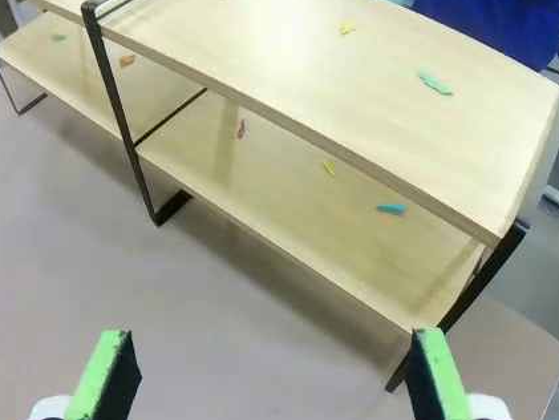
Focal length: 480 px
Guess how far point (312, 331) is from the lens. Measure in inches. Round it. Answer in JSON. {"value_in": 23}
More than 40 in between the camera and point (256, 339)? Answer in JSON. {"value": false}
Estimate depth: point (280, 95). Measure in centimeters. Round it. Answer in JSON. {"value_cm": 34}
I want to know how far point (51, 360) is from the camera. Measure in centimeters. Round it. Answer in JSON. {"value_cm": 56}
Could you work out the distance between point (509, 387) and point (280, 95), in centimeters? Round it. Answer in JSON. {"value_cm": 48}
